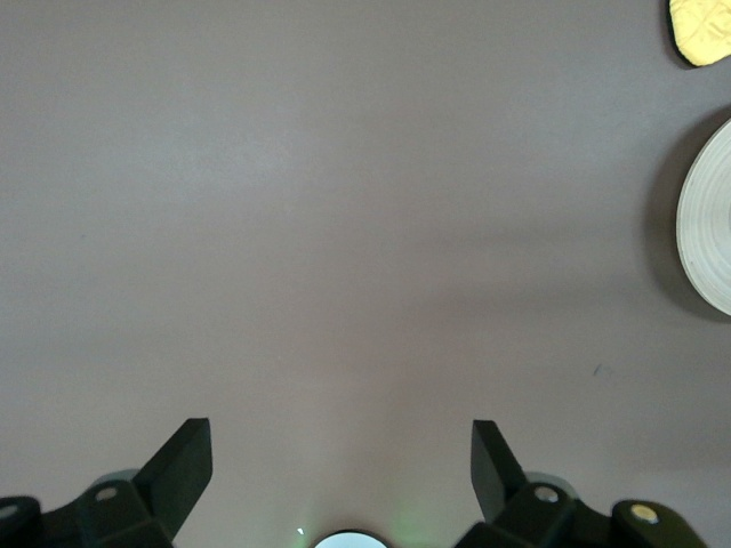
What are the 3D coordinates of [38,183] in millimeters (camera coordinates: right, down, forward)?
(-451, -131, 598)

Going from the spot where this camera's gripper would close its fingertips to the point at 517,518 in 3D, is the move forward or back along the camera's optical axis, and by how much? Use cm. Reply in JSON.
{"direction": "back", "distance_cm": 6.5}

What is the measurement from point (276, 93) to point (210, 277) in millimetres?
265

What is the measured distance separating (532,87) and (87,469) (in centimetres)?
85.8

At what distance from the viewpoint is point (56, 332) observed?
0.641 meters

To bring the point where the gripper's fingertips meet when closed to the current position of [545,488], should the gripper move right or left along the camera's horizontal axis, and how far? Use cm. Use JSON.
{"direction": "right", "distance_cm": 5.5}

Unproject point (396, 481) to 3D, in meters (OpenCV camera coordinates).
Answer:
(0.043, 0.313, 0.682)

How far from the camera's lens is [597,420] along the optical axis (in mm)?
657

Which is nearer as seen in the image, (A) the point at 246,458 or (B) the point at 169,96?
(B) the point at 169,96

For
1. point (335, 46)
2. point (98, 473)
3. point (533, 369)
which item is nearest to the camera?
point (335, 46)

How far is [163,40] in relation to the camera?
55.9 centimetres

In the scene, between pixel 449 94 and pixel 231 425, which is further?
pixel 231 425

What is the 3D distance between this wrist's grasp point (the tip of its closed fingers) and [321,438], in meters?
0.539

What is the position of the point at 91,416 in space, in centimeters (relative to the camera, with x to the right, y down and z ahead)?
(-42.2, 20.9, 66.7)

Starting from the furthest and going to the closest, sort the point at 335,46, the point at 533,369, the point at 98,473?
the point at 98,473 → the point at 533,369 → the point at 335,46

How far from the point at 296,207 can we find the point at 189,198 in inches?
5.78

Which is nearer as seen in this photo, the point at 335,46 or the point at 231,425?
the point at 335,46

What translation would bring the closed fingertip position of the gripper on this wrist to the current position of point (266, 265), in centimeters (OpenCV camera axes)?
(-13.2, -8.1, 45.1)

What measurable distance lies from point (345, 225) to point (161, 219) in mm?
253

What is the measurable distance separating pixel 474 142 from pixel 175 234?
0.423 m

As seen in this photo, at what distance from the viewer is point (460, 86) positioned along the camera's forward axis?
565 millimetres

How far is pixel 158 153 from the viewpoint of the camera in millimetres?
587

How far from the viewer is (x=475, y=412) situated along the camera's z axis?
2.156ft

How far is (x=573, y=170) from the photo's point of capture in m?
0.585

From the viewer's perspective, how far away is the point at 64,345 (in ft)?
2.116

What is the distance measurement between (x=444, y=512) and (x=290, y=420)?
28.4cm

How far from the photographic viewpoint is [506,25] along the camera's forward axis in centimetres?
55.0
